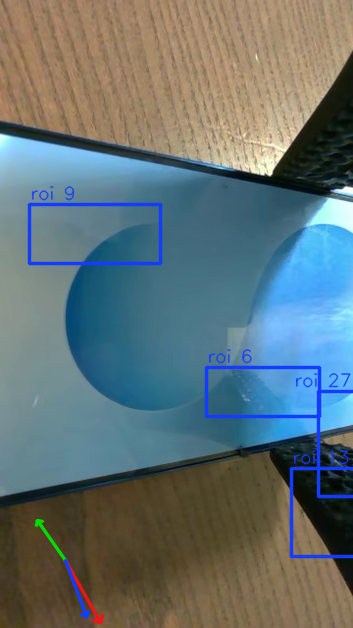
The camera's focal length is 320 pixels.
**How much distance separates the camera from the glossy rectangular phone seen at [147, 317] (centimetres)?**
8.0 cm

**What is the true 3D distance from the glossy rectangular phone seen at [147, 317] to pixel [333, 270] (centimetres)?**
6.0 cm

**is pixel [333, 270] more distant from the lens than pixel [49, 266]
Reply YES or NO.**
YES

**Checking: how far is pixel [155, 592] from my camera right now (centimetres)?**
8.1 cm

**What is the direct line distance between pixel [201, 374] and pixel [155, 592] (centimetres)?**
5.7 cm

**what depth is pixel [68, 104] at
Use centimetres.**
8.1 cm

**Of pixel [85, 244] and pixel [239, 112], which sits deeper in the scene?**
pixel [239, 112]

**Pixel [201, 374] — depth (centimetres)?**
8.4 cm

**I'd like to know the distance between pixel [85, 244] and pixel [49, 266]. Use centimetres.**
1.0 cm

